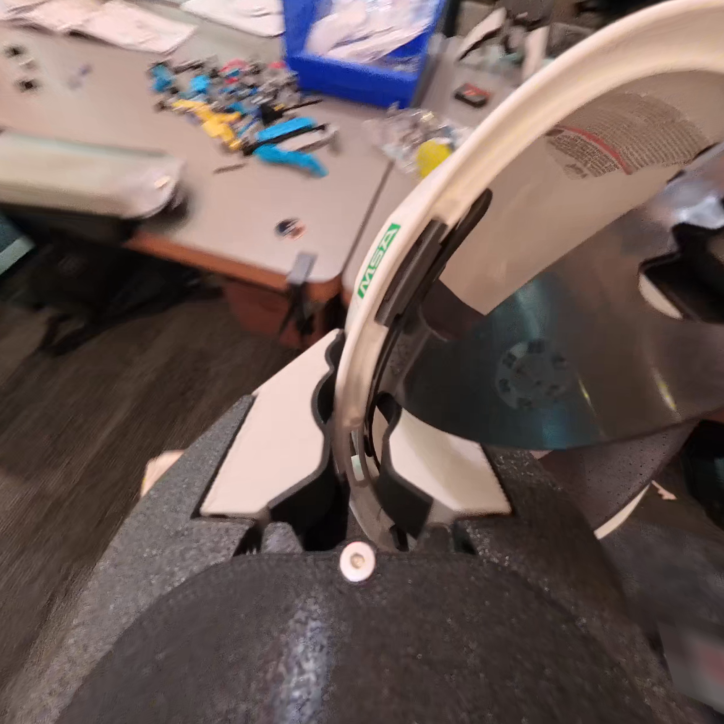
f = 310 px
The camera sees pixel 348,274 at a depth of 334 mm.
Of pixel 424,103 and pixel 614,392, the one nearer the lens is pixel 614,392.
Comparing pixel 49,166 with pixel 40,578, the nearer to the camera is pixel 49,166.
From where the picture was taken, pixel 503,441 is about 65 mm away.
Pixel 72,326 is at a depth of 1029 mm.
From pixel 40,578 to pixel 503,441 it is 1139 mm.
